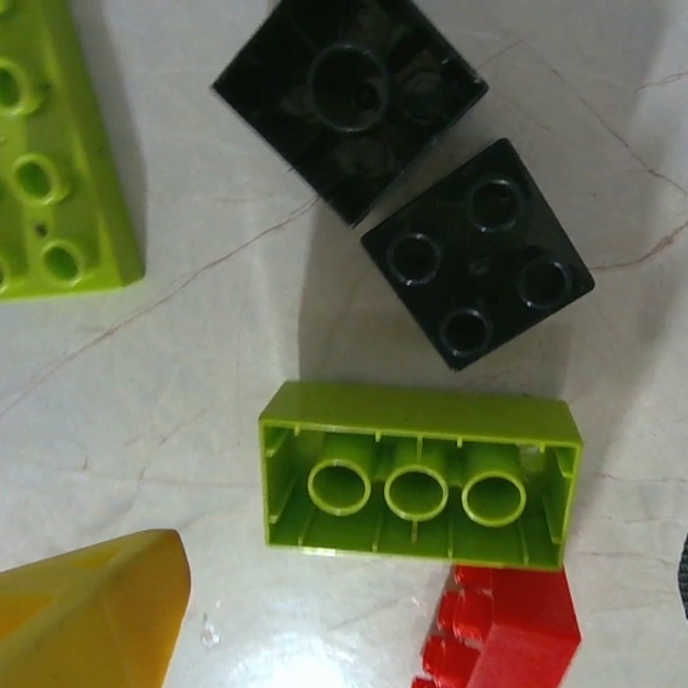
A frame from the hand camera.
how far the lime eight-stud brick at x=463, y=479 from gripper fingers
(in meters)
0.026

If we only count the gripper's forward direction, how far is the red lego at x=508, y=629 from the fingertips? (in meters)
0.010

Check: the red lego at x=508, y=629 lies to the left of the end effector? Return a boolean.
false

